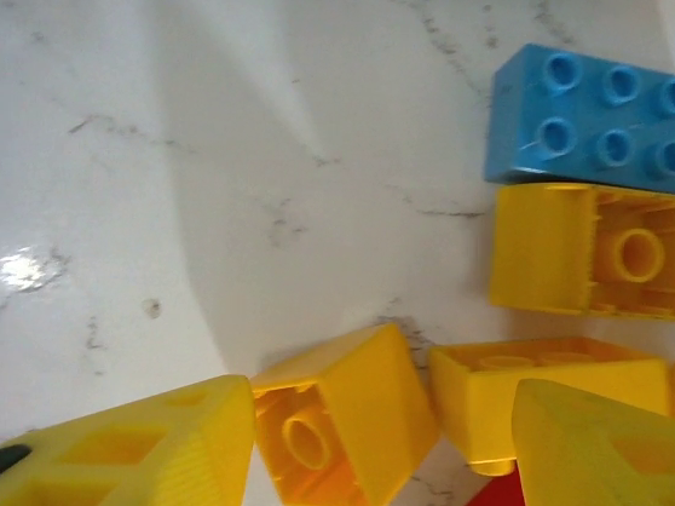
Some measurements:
If the blue brick at <617, 121> were slid sideways to the nearer side edge of the photo, which edge would it reach, left or right?
1. right 2. left
1
If a robot that mixes up left and right were told to grab the one on the right in this view, which of the tipped yellow brick at <344, 432> or the blue brick at <617, 121> would it grab?
1. the tipped yellow brick 2. the blue brick
1
If the tipped yellow brick at <344, 432> were moved slightly leftward in the frame, would it get farther from the upturned yellow brick at <605, 253> in the image?
1. yes 2. no
1
Suppose a toy car drives from the upturned yellow brick at <605, 253> straight to the photo's right side. Does it have to cross the middle of the photo?
1. no 2. yes
1
